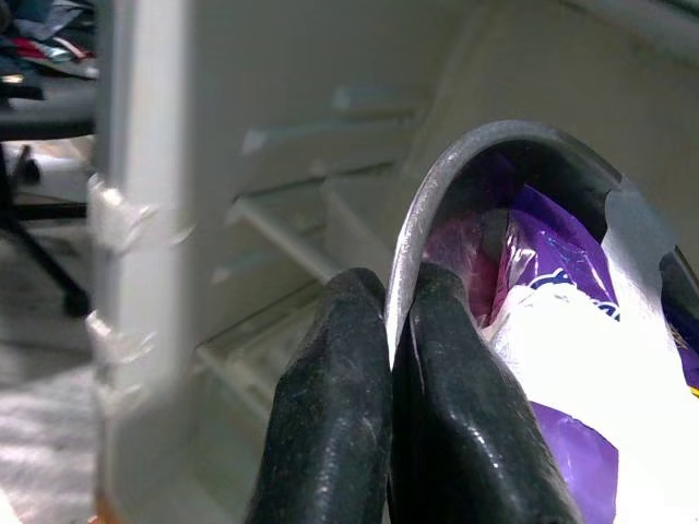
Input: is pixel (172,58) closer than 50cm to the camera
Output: yes
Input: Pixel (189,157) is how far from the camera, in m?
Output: 0.282
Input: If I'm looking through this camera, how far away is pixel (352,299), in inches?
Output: 2.8
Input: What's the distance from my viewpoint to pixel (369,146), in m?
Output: 0.432
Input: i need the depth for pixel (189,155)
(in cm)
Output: 28.1
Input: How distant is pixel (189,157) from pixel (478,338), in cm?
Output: 25.7
